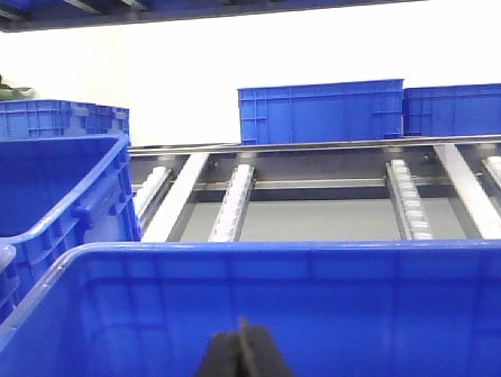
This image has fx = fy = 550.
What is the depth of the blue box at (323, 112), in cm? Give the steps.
Physical span: about 42.0 cm
Edge pixels: (241, 118), (401, 108)
Span in pixels = sqrt((401 - 241)^2 + (118 - 108)^2) = 160 px
Distance = focal length * physical span / span in pixels = 550 * 42.0 / 160 = 144.4 cm
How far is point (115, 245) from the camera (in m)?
0.487
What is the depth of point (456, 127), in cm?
175.0
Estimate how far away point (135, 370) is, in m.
0.540
